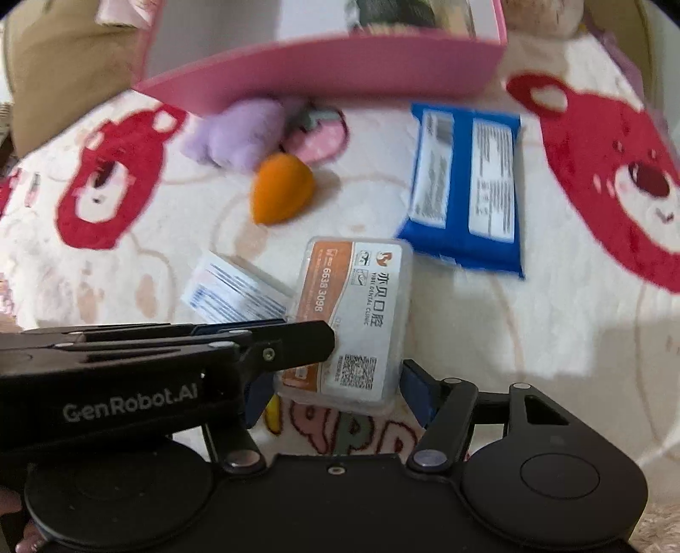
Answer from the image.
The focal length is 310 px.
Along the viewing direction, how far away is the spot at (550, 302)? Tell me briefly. It's 155mm away.
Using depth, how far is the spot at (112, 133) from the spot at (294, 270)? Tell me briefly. roughly 345mm
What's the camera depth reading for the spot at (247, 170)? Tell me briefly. Maybe 203mm.
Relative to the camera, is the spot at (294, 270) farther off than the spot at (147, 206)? no
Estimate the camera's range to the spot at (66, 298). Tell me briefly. The spot at (66, 298) sits about 235mm away.
